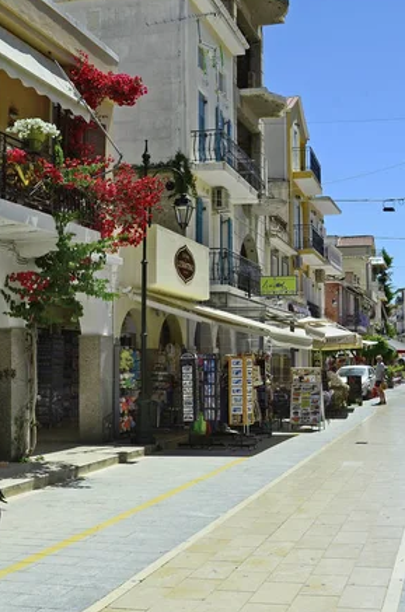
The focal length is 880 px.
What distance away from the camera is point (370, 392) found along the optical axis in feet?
138

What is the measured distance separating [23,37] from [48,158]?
208cm

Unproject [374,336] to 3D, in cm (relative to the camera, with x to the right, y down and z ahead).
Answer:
(1216, 218, 6166)

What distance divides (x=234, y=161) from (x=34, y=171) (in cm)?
1336

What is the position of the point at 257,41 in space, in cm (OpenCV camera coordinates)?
(211, -1021, 3358)

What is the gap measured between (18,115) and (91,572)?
9.93 m

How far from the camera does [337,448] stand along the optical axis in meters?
17.9

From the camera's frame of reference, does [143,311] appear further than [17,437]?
Yes

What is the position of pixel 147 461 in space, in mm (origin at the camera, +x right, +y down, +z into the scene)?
(-983, 2804, 15937)

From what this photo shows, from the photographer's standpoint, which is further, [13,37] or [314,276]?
[314,276]

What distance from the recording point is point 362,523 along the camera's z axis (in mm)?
9731

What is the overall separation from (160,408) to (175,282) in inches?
119

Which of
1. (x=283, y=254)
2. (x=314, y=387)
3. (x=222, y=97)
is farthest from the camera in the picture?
(x=283, y=254)

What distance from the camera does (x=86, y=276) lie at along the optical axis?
45.3 ft

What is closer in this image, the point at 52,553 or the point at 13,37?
the point at 52,553

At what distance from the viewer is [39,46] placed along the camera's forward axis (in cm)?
1525

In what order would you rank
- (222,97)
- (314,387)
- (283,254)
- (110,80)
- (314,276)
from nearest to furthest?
1. (110,80)
2. (314,387)
3. (222,97)
4. (283,254)
5. (314,276)

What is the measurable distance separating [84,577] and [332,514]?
12.4ft

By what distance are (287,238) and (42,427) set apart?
22.3 m

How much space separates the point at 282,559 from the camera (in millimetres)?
8025

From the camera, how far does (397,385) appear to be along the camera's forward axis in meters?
60.0

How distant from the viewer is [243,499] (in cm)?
1159

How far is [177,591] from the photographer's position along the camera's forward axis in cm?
691
